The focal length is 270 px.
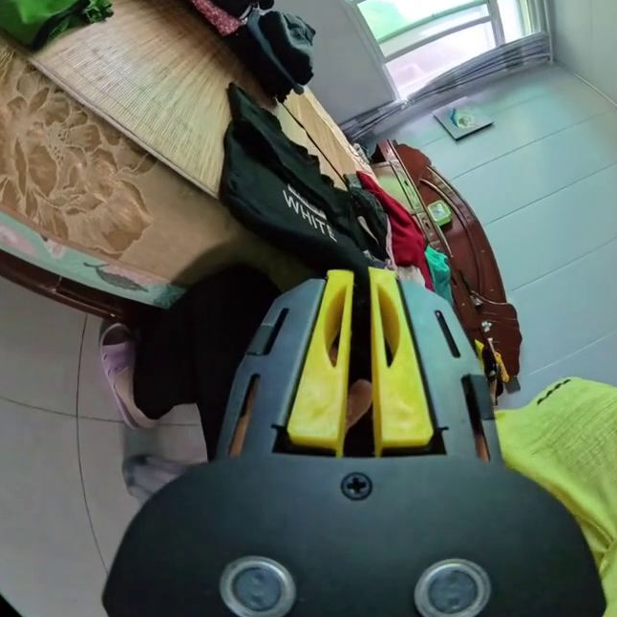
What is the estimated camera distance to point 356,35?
1930 mm

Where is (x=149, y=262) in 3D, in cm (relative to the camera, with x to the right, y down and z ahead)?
(-30.1, -7.8, 46.1)

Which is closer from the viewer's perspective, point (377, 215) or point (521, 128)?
point (377, 215)

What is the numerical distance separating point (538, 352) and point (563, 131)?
246.4cm

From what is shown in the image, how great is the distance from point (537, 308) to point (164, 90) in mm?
2553

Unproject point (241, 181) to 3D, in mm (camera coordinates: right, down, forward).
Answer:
(-141, -244, 492)

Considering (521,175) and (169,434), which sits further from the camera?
(521,175)

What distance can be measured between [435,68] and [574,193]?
2362 millimetres

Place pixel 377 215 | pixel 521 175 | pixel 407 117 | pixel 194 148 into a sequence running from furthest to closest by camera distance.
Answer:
pixel 407 117
pixel 521 175
pixel 377 215
pixel 194 148

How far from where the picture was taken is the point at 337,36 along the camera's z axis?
193.9cm

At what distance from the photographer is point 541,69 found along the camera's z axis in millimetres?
1722

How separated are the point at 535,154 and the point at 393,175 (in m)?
1.62

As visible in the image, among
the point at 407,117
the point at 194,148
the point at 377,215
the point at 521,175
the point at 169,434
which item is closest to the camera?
the point at 194,148

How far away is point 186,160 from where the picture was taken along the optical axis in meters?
0.42

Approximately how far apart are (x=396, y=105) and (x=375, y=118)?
13.48 inches

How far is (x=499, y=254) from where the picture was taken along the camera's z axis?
1.97m

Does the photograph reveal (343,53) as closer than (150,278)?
No

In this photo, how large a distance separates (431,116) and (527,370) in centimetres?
329.6

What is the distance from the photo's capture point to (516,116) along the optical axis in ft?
6.50

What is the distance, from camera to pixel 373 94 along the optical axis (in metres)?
2.62

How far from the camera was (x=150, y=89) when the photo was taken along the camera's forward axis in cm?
36.6

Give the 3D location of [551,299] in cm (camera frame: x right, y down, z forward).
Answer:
(195.8, -1.7, 160.7)

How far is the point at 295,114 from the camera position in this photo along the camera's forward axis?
1.16 meters
